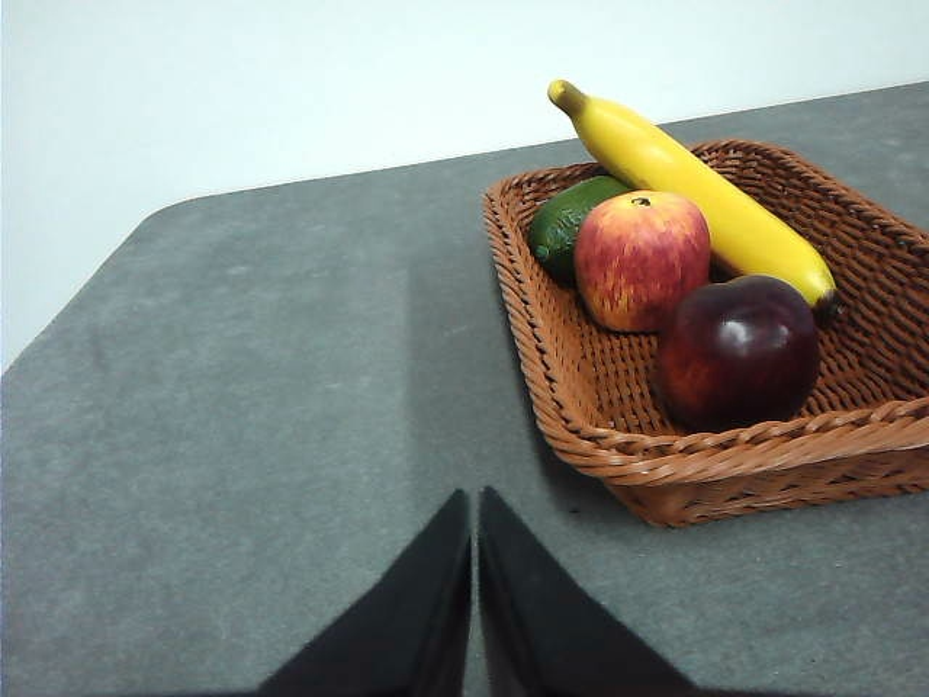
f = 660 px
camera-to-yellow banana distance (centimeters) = 35
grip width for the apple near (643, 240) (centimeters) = 7
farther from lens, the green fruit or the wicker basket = green fruit
